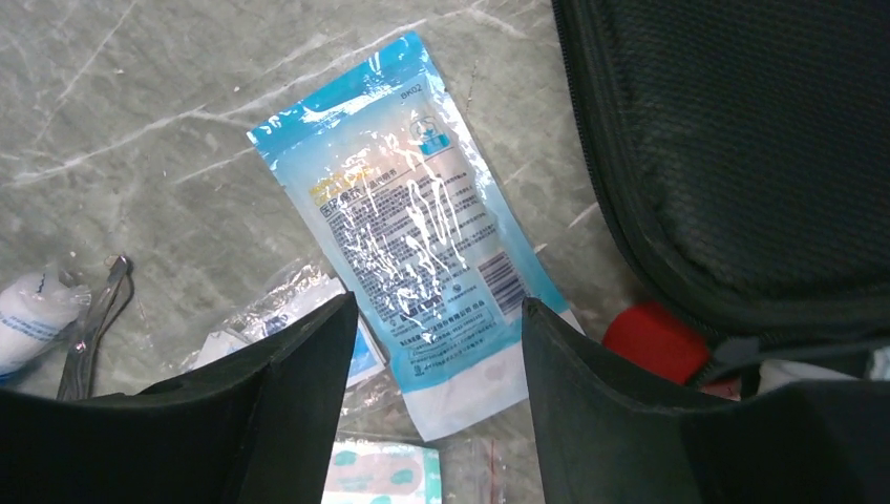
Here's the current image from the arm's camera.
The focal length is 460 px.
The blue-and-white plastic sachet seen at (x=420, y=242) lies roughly 6.8cm from the fingertips.
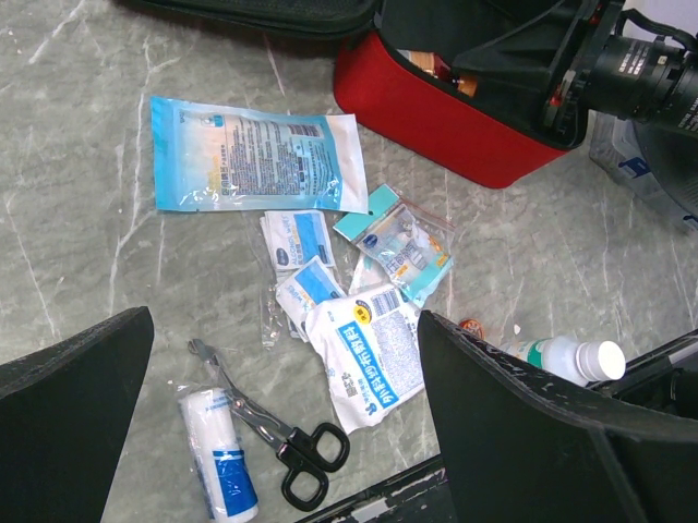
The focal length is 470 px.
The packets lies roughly 24.9cm from the fingertips.
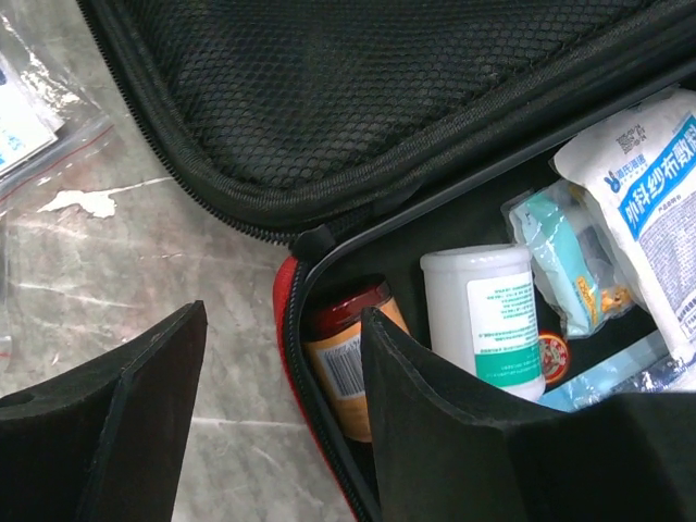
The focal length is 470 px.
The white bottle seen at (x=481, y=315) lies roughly 8.9cm from the fingertips.
